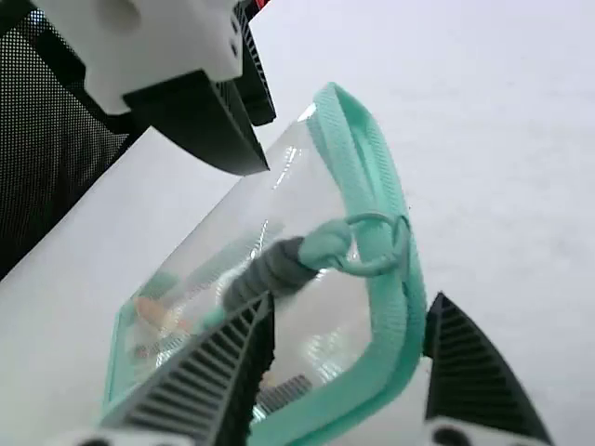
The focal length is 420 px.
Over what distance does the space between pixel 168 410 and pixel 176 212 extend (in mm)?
304

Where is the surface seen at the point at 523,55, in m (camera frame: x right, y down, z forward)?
(0.146, -0.110, 0.270)

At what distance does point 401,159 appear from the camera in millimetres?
273

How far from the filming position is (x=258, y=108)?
174 millimetres

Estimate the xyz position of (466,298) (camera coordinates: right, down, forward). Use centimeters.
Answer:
(8.2, 3.5, 20.3)

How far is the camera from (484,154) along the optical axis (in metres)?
0.24

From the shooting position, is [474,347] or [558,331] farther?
[558,331]

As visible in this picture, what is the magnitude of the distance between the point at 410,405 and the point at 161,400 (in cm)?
13.8

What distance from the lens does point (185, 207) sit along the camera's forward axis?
1.208 ft

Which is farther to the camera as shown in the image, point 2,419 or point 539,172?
point 2,419

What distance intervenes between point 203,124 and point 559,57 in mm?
243

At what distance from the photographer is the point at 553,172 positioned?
0.708ft

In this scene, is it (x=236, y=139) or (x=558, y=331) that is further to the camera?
(x=558, y=331)

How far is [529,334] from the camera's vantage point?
0.18m

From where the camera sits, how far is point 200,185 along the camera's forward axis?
14.78 inches

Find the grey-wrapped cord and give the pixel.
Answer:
[271, 269]

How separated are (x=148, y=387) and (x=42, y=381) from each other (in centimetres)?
31.8

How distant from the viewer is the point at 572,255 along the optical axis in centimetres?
19.0
